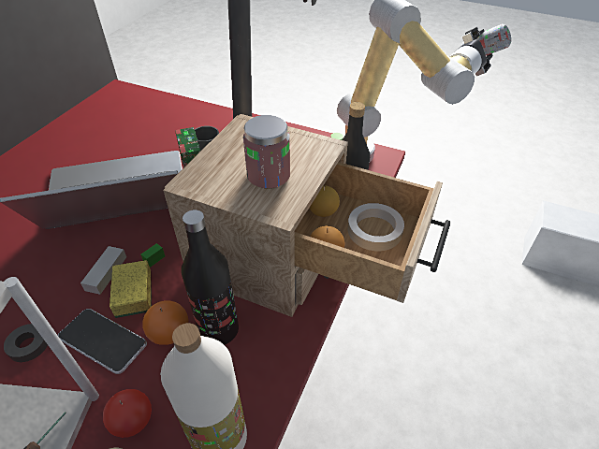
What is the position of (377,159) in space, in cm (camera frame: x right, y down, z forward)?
(21.8, -18.2, 126.8)

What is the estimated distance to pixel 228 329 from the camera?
84.1 centimetres

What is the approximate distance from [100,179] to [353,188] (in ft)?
2.185

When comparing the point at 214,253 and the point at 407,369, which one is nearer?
the point at 214,253

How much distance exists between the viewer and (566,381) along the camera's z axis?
1.698m

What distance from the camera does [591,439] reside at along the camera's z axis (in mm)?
1549

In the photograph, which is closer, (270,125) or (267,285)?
(270,125)

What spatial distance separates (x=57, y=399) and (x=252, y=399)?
32.1cm

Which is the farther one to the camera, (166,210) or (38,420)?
(166,210)

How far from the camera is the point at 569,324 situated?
187.4cm

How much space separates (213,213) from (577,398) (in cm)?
159.8

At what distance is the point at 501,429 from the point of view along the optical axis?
157.5cm

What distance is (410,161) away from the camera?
265.3 cm

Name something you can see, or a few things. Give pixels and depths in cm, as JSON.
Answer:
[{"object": "phone", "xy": [103, 340], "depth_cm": 86.3}, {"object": "jar", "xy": [267, 151], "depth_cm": 74.3}, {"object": "bottle", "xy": [208, 282], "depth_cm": 73.0}]

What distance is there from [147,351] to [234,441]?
10.53 inches

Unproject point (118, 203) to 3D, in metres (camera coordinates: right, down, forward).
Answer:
(-0.398, -0.047, 1.023)

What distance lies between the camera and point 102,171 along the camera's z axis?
1.207 meters

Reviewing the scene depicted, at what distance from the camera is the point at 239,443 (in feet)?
2.313
